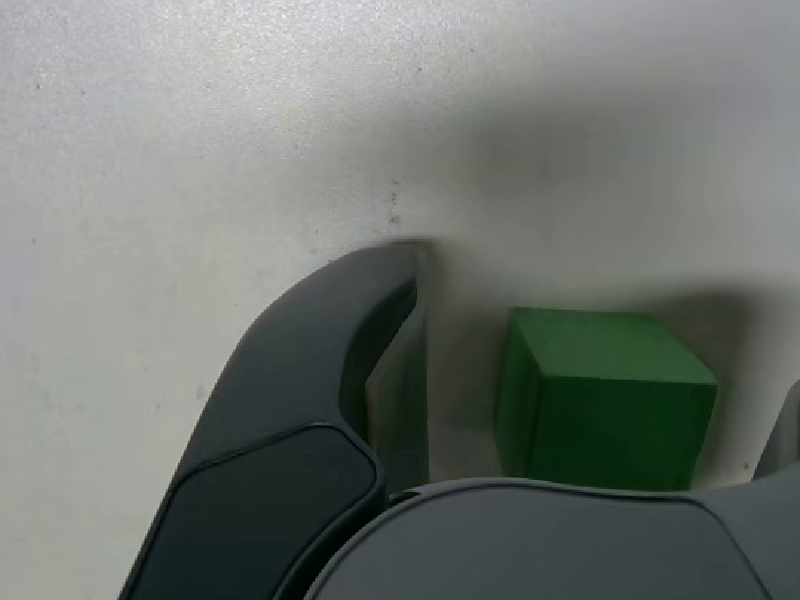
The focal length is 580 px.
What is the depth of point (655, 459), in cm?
12.5
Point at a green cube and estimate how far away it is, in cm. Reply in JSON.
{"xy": [606, 400], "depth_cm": 12.1}
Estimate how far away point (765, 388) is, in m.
0.167
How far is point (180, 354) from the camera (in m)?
0.161
